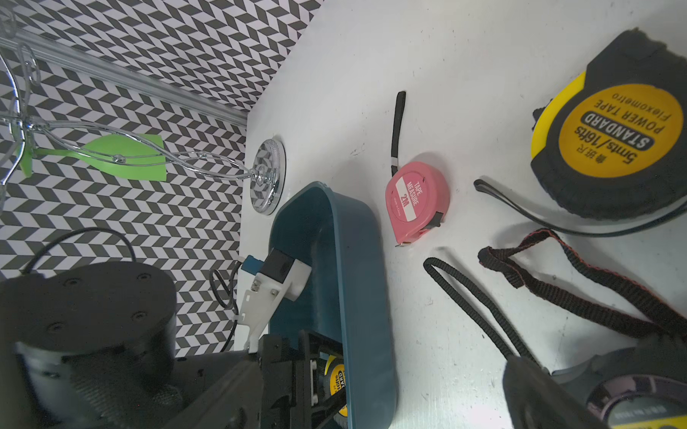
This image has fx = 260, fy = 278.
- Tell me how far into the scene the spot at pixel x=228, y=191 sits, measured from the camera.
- 28.3 in.
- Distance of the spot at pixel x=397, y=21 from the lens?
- 11.1 in.
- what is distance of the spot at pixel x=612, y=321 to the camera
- 4.6 in.
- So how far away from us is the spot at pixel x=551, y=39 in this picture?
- 6.3 in.
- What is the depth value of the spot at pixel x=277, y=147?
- 19.6 in.
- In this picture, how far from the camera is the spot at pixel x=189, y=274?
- 25.2 in.
